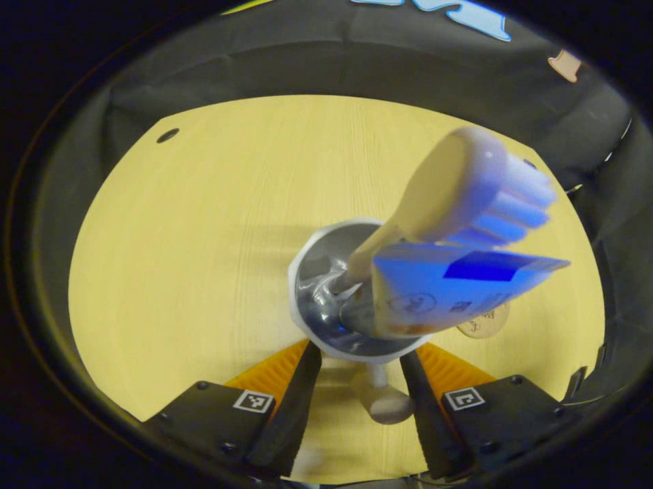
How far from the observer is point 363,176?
284 millimetres

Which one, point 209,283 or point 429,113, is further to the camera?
point 429,113

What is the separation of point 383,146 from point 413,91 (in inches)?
11.98

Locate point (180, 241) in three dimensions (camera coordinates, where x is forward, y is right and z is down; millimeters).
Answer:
(234, -189, -6)

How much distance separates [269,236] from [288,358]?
6.02 inches

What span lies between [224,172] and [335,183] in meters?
0.166

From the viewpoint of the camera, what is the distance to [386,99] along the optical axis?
17.14 inches

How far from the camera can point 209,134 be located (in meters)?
0.329

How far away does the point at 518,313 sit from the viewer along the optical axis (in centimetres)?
19.5

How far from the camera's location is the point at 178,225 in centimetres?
24.3

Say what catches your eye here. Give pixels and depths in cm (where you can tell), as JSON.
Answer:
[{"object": "toothbrush", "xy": [462, 190]}, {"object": "coaster", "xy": [486, 326], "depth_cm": 19.1}, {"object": "cup", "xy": [315, 299]}, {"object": "table", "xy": [196, 224], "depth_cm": 24.3}]

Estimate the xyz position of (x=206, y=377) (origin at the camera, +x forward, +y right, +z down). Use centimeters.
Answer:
(17.2, -14.4, 16.4)

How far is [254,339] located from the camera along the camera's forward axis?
0.192 m

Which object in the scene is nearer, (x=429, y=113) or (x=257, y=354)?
(x=257, y=354)

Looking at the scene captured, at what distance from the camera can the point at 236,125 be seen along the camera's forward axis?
338 millimetres

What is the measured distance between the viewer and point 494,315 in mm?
195

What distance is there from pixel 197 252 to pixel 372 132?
13.96 inches

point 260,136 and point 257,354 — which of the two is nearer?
point 257,354
